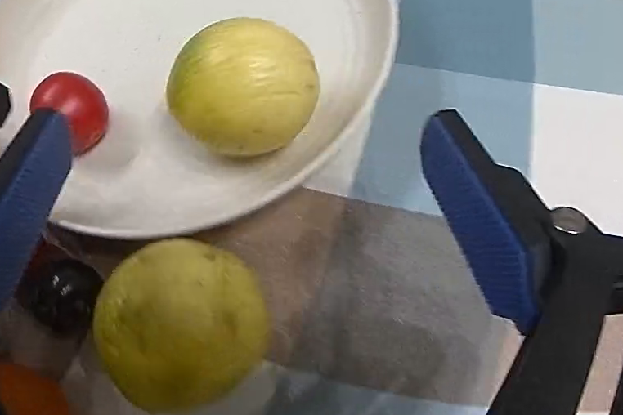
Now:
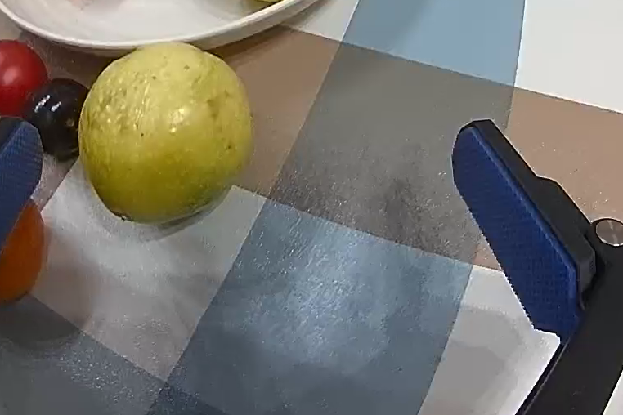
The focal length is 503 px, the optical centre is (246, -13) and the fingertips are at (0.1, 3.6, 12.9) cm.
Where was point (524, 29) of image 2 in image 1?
[534, 162]
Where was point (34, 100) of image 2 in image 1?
[43, 280]
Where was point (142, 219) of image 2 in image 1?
[166, 413]
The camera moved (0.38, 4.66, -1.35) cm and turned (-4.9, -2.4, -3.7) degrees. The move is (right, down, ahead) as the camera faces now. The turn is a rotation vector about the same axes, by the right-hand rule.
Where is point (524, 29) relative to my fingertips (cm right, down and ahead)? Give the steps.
In image 1: (534, 162)
Lens distortion: too large to triangulate
Depth by eye ≈ 18.6 cm
Right of the camera ≈ 11.5 cm
Down from the camera ≈ 1.7 cm
From the fingertips = (right, down, depth) - fingertips = (11.5, 1.7, 18.6) - (0.1, 3.6, 12.9) = (11.4, -1.9, 5.7) cm
Between the fingers? no
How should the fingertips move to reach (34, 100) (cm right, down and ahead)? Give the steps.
In image 1: (43, 280)
Lens distortion: too large to triangulate
Depth by eye ≈ 16.9 cm
Right of the camera ≈ -7.8 cm
Down from the camera ≈ 4.1 cm
From the fingertips = (right, down, depth) - fingertips = (-7.8, 4.1, 16.9) - (0.1, 3.6, 12.9) = (-7.9, 0.5, 4.0) cm
Between the fingers? no
